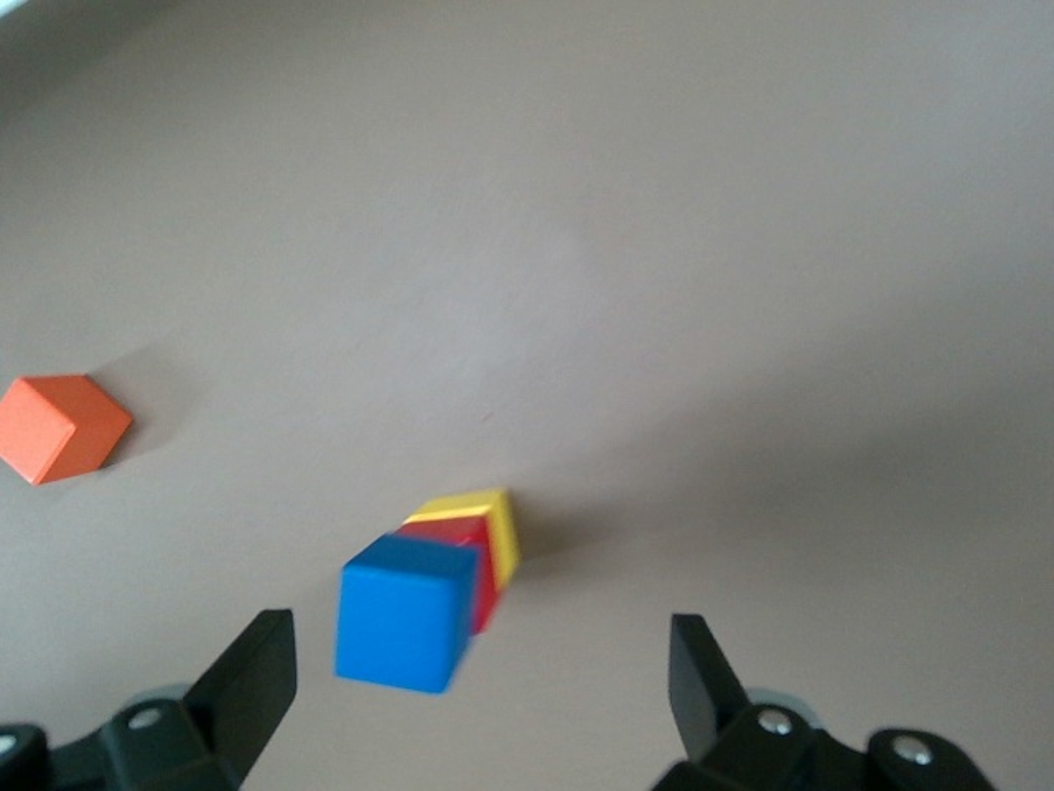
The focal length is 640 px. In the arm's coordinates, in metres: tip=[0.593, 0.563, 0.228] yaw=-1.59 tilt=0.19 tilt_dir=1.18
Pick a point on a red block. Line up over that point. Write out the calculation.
Red block: at (488, 584)
Where the gripper would land: (575, 477)
Gap right in the picture ~ -0.037 m
Gap up in the picture ~ -0.042 m
Picture right, in the arm's axes = (cos(yaw), sin(yaw)) = (cos(-1.59), sin(-1.59)) = (-0.019, -1.000)
Picture up, in the arm's axes = (-sin(yaw), cos(yaw)) = (1.000, -0.019)
Move = gap right * picture right + gap up * picture up = -0.037 * (-0.019, -1.000) + (-0.042) * (1.000, -0.019) = (-0.041, 0.038) m
Target = tip + move = (0.593, 0.563) + (-0.041, 0.038) = (0.552, 0.601) m
Distance to move = sqrt((-0.041)**2 + 0.038**2) = 0.056 m
Lined up to begin with (within 0.02 m)? 0.056 >= 0.02, so no
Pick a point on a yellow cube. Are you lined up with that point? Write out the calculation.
Yellow cube: at (493, 519)
Where the gripper would land: (575, 477)
Gap right in the picture ~ -0.042 m
Gap up in the picture ~ -0.017 m
Picture right, in the arm's axes = (cos(yaw), sin(yaw)) = (cos(-1.59), sin(-1.59)) = (-0.019, -1.000)
Picture up, in the arm's axes = (-sin(yaw), cos(yaw)) = (1.000, -0.019)
Move = gap right * picture right + gap up * picture up = -0.042 * (-0.019, -1.000) + (-0.017) * (1.000, -0.019) = (-0.016, 0.042) m
Target = tip + move = (0.593, 0.563) + (-0.016, 0.042) = (0.577, 0.605) m
Distance to move = sqrt((-0.016)**2 + 0.042**2) = 0.045 m
Lined up (within 0.02 m)? 0.045 >= 0.02, so no
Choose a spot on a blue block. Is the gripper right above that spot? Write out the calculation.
Blue block: at (404, 618)
Where the gripper would land: (575, 477)
Gap right in the picture ~ -0.054 m
Gap up in the picture ~ -0.032 m
Picture right, in the arm's axes = (cos(yaw), sin(yaw)) = (cos(-1.59), sin(-1.59)) = (-0.019, -1.000)
Picture up, in the arm's axes = (-sin(yaw), cos(yaw)) = (1.000, -0.019)
Move = gap right * picture right + gap up * picture up = -0.054 * (-0.019, -1.000) + (-0.032) * (1.000, -0.019) = (-0.031, 0.055) m
Target = tip + move = (0.593, 0.563) + (-0.031, 0.055) = (0.562, 0.618) m
Distance to move = sqrt((-0.031)**2 + 0.055**2) = 0.063 m
Lined up (within 0.02 m)? 0.063 >= 0.02, so no
